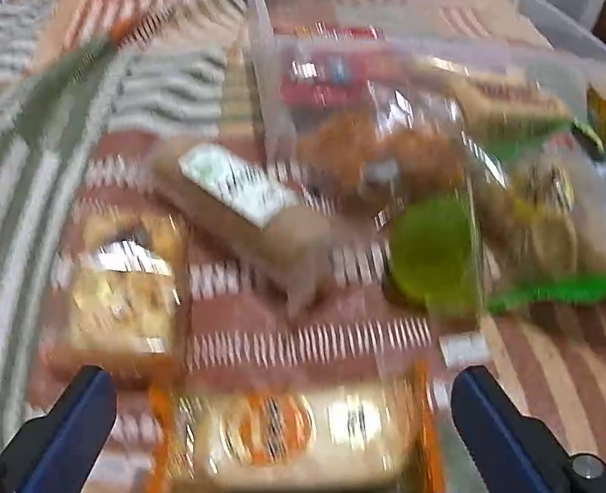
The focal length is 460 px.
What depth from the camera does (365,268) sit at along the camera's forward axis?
0.212 m

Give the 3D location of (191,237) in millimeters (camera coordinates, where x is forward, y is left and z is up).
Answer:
(229, 57, 5)

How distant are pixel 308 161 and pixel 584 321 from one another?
0.168 m

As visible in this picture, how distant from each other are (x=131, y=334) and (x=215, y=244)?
7.5 centimetres

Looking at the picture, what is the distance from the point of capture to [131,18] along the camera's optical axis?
34.4 cm

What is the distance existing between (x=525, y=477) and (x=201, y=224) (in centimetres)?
18.0

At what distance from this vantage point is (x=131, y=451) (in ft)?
0.513

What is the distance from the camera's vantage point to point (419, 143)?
0.205 metres

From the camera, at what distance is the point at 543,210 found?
0.584ft

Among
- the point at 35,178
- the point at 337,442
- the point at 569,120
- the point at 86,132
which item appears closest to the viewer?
the point at 337,442

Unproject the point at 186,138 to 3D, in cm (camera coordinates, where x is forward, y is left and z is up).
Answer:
(23.4, 6.2, 5.8)

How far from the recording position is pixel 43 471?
6.6 centimetres

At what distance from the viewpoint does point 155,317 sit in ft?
0.558

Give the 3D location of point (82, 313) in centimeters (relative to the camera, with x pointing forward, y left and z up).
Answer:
(16.4, 8.7, -2.6)

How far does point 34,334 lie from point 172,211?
9.7 cm

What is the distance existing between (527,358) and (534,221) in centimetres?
5.9

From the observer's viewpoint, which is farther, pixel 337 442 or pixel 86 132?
pixel 86 132

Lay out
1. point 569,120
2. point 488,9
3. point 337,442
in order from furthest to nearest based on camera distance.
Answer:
point 488,9, point 569,120, point 337,442

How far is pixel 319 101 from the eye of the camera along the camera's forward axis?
0.799 ft

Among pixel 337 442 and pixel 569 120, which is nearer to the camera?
pixel 337 442

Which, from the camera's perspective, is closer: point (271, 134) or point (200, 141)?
point (200, 141)

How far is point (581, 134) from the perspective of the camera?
0.730 ft

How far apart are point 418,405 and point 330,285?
0.232ft
